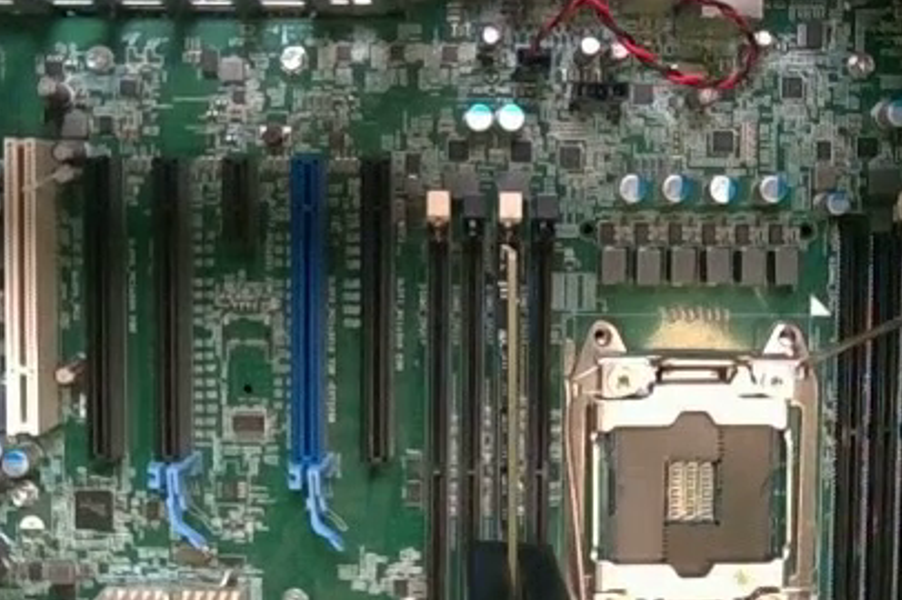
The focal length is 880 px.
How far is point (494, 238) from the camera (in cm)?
26.4
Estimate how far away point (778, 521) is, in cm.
26.7
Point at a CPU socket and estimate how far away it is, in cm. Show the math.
Pixel: (694, 478)
Opposite edges: (588, 481), (817, 484)
Span in the image = √((817 − 588)² + (484 − 481)²) = 229 px
Actual span ≈ 7.1 cm
Distance from the camera = focal length × actual span ÷ span in the image = 880 × 7.1 ÷ 229 = 27.3 cm
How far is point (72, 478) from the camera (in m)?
0.267
